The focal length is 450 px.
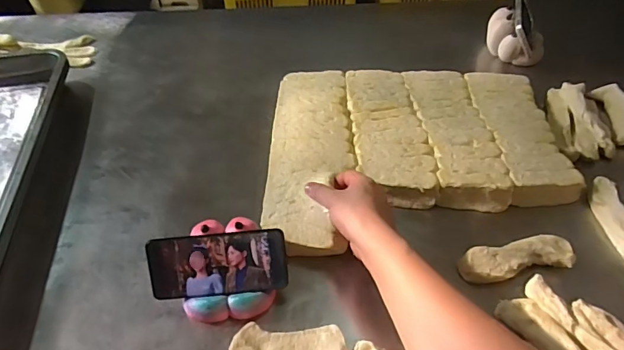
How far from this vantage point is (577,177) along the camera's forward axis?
64.8cm

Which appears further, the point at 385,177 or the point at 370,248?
the point at 385,177

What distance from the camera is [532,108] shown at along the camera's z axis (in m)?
0.755

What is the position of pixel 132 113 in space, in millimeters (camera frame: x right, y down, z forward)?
(-333, -115, 829)

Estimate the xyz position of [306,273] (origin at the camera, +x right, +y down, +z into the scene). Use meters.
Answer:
(-0.007, 0.131, 0.593)

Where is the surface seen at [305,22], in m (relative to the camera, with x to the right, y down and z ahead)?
(-0.015, -0.356, 1.045)

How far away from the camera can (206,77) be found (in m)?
0.901

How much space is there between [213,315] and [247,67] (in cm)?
55.8

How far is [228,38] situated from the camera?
99.3 cm

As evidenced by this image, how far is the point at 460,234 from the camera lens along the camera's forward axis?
0.711 metres

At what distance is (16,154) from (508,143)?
80.1cm

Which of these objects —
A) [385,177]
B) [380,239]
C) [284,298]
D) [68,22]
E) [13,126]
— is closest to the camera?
[380,239]

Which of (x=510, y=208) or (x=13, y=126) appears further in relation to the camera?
(x=13, y=126)

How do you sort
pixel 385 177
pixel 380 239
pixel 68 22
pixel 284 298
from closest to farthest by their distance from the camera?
pixel 380 239
pixel 284 298
pixel 385 177
pixel 68 22

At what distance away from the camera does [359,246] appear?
0.499 metres

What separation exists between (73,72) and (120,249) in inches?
18.40

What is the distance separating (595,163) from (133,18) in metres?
1.019

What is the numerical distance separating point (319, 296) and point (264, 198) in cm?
15.7

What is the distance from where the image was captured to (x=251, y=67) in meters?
0.930

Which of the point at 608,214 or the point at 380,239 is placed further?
the point at 608,214

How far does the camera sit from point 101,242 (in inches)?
24.84

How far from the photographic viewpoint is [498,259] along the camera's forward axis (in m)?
0.570

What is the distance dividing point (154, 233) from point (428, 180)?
40.0 cm
